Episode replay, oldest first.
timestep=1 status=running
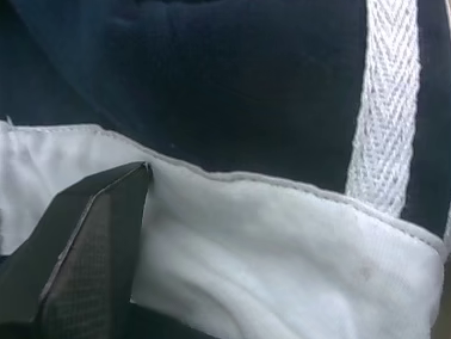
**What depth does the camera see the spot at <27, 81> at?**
I'd estimate 11.6 cm.

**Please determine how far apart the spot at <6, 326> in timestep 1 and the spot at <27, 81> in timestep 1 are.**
That's roughly 7.4 cm.

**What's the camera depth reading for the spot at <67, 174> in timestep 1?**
It's 10.8 cm away.

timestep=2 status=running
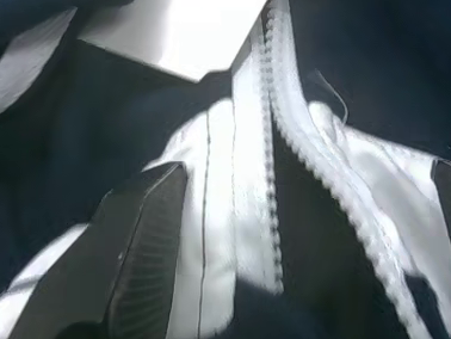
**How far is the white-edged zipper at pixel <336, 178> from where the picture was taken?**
Roughly 10.1 cm.

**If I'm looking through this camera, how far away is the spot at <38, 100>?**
11.8 cm from the camera.

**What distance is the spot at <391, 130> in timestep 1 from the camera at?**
The spot at <391, 130> in timestep 1 sits about 8.4 cm away.

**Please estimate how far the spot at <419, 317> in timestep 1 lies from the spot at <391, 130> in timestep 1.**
Estimated: 3.2 cm.

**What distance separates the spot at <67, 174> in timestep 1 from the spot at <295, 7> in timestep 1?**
Looks like 6.2 cm.

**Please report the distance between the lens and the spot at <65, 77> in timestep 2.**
Estimated at 11.9 cm.

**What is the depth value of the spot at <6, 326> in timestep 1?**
That's 5.8 cm.

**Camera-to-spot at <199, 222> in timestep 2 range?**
Its depth is about 10.3 cm.

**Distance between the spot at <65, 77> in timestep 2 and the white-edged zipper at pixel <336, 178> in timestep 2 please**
Roughly 7.1 cm in a straight line.

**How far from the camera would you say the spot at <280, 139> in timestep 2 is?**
I'd say 10.9 cm.

